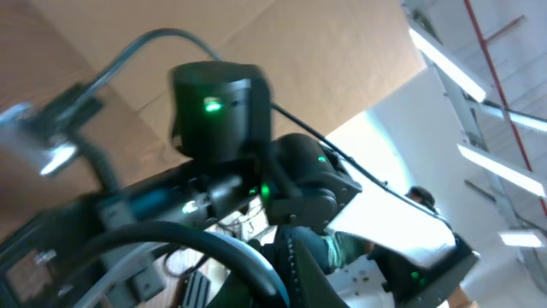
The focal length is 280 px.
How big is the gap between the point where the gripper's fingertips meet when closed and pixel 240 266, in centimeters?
2.8

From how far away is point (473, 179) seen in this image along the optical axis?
12.748 feet

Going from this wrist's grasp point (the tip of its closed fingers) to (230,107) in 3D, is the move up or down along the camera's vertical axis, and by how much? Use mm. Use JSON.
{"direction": "up", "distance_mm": 64}

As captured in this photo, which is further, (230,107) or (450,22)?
(450,22)

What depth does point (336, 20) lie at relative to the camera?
779mm

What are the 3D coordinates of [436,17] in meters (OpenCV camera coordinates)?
(1.843, -1.569, 3.151)

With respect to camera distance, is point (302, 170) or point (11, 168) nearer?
point (302, 170)

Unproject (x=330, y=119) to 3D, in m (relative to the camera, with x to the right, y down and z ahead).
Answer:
(0.174, -0.112, 0.884)

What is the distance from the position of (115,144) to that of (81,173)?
0.153 meters

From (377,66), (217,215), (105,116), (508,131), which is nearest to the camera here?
(217,215)

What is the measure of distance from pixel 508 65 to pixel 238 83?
152.08 inches

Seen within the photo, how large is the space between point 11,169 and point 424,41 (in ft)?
12.111

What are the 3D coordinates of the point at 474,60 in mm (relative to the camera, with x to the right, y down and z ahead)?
(2228, -1052, 3071)

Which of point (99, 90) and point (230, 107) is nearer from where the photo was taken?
point (230, 107)

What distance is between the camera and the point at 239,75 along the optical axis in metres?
0.187

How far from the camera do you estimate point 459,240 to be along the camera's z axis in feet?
1.026

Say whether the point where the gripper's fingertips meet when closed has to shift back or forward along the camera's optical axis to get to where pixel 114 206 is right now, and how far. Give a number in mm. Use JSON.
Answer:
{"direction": "forward", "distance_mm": 54}

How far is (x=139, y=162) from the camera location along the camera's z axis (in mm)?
694

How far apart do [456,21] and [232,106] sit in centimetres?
373.4

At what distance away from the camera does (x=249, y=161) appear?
0.706 feet

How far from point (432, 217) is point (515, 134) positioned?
3.989 metres

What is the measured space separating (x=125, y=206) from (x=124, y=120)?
0.683 meters

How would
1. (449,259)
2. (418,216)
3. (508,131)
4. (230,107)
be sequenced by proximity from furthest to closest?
(508,131), (449,259), (418,216), (230,107)

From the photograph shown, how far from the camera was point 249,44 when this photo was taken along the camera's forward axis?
77.7 centimetres

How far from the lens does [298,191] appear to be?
0.207 metres

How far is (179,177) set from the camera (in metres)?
0.206

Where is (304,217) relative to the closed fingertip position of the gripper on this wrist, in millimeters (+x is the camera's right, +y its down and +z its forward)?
(23, 15, 120)
